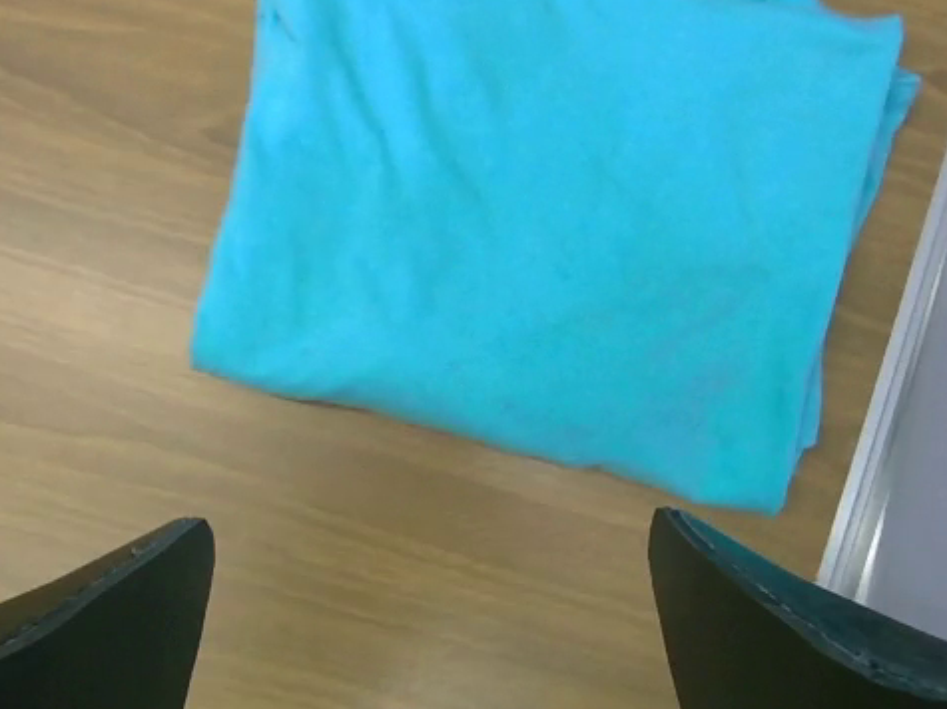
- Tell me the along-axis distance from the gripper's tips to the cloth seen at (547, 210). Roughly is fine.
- 19 centimetres
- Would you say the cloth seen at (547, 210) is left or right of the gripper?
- right
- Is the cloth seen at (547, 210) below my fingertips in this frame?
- no
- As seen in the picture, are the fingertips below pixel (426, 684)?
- no
